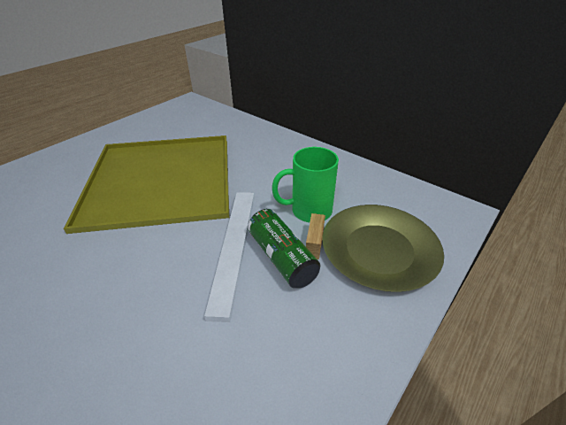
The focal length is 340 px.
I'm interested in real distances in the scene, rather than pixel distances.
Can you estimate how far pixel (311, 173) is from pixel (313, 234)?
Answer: 9.4 cm
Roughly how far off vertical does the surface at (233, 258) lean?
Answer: 90°
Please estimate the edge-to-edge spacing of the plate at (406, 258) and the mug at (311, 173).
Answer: 1.3 cm
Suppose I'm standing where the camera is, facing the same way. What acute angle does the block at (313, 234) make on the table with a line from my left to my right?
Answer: 79°
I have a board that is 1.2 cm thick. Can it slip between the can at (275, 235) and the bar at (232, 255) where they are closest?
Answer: no
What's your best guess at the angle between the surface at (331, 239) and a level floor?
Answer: 16°
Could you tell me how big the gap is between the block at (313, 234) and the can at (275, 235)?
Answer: 0.5 cm
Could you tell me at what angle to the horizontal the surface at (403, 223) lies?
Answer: 18°
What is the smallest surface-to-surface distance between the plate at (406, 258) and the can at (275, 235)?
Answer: 2.4 cm
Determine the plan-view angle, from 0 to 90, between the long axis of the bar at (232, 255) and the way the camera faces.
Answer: 4°
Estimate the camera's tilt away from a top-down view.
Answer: 49°
